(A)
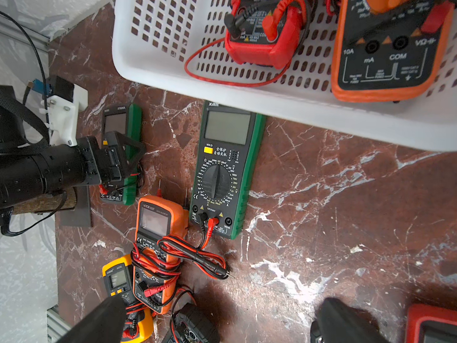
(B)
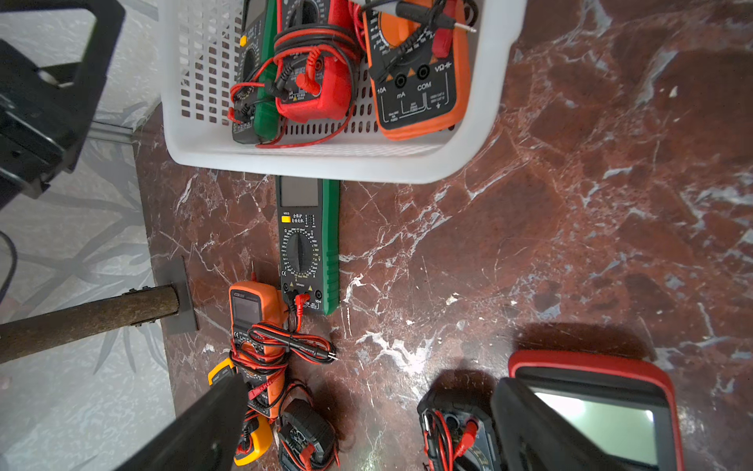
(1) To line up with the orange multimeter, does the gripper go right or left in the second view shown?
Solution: left
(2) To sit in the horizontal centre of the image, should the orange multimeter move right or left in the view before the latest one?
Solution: left
